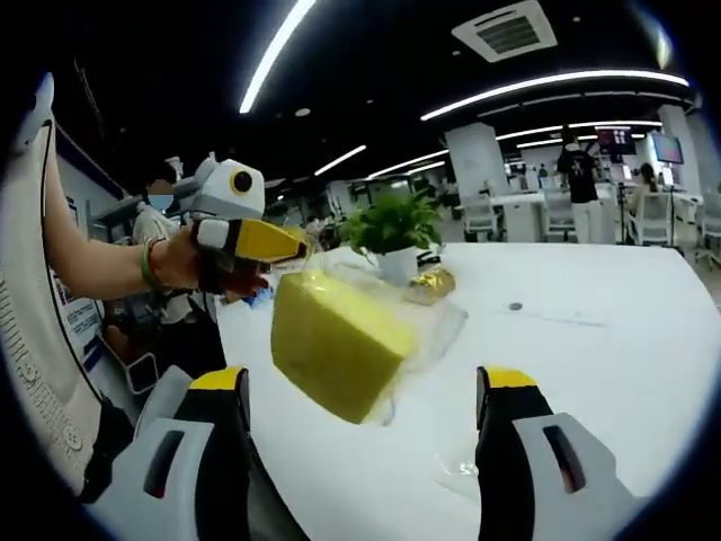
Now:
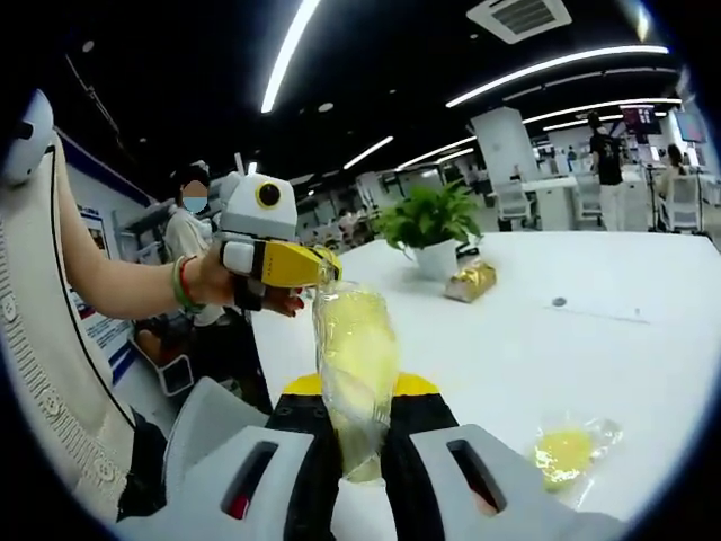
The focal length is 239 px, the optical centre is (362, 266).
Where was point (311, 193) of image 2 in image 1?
[281, 198]
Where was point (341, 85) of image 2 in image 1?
[321, 91]
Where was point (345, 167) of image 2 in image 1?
[316, 173]
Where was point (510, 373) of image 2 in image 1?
[464, 369]
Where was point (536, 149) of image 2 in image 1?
[508, 165]
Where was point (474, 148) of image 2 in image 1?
[446, 161]
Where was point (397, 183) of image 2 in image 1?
[366, 192]
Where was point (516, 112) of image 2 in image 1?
[490, 128]
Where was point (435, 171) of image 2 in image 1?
[405, 182]
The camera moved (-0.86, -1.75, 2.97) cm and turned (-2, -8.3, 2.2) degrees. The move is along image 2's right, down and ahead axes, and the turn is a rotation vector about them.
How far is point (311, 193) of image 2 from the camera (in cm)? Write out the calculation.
Same point in image 1: (281, 198)
Lens distortion: small
Corrected for the turn = (281, 198) rotated by (2, 8.3, -2.2) degrees = (315, 194)
Parallax in x = 315 - 311 = 4 px, too small to triangulate
Depth by eye ≈ 545.7 cm
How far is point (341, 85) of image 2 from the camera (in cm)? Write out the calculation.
Same point in image 1: (321, 91)
Lens distortion: too large to triangulate
Depth by eye ≈ 252.2 cm
